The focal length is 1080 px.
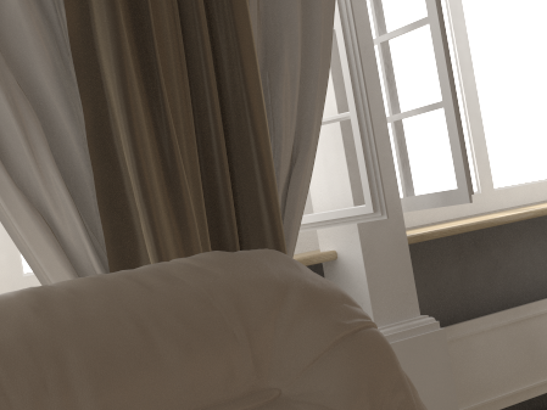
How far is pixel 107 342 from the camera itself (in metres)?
1.60

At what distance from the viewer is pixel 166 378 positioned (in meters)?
1.62

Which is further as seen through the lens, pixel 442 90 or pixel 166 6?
pixel 442 90

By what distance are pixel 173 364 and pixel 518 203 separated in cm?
314

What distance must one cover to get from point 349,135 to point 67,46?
1171 mm

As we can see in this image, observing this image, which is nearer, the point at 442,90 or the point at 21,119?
the point at 21,119

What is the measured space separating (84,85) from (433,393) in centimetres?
163

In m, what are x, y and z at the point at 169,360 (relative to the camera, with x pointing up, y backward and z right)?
(-0.24, -1.63, -0.16)

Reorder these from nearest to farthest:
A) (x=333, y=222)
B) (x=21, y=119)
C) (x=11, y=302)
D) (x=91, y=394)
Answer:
(x=91, y=394) < (x=11, y=302) < (x=21, y=119) < (x=333, y=222)

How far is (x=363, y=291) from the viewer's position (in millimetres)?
3380

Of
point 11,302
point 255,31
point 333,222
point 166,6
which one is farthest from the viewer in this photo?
point 333,222

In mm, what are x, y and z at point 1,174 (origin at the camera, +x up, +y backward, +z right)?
(65, -2298, -582)

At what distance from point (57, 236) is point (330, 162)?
48.8 inches

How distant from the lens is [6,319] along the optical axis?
1.59 metres

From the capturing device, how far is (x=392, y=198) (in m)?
3.46

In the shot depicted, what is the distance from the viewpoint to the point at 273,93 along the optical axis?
2768 millimetres

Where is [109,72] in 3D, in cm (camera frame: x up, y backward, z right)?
(29, -236, -36)

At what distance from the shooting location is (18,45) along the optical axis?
2.37 meters

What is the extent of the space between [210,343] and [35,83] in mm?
963

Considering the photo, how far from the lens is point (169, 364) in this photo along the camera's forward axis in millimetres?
1629

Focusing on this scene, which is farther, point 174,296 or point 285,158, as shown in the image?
point 285,158

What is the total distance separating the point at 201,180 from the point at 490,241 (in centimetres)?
196

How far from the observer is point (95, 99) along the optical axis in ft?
7.81
